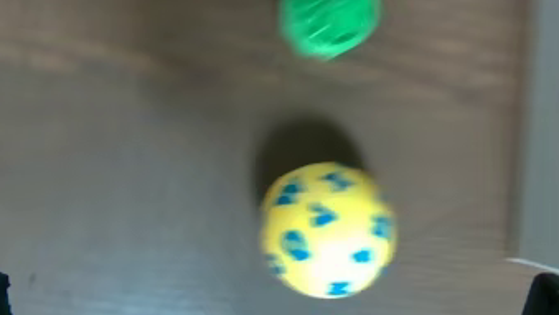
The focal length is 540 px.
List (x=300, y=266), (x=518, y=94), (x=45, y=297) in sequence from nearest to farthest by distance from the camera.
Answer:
(x=300, y=266), (x=45, y=297), (x=518, y=94)

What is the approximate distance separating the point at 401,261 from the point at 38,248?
202mm

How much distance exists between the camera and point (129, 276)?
0.294 meters

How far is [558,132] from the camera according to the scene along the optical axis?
0.304 meters

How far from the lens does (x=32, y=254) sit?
0.287 metres

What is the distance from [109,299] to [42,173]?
0.254 feet

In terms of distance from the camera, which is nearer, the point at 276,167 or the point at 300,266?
the point at 300,266

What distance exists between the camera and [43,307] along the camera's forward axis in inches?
11.31

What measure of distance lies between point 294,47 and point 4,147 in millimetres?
172

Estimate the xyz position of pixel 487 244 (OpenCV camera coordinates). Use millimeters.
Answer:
(121, 51, 323)

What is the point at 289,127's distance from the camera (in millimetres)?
309

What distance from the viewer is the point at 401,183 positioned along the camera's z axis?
31.7 cm

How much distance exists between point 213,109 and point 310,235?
99 mm

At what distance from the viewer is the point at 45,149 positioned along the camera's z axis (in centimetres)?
29.0

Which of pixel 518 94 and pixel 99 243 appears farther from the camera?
pixel 518 94

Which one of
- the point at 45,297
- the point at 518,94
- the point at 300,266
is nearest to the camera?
the point at 300,266

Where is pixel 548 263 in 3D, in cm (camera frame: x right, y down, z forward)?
(14.8, 5.8, 30.6)

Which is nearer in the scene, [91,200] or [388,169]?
[91,200]

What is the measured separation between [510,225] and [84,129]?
0.828ft

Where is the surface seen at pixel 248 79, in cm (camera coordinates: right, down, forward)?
(-1.8, -4.5, 30.7)

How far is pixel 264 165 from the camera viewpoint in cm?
30.6

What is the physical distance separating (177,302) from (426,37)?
0.211 m

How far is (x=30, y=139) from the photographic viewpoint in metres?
0.289
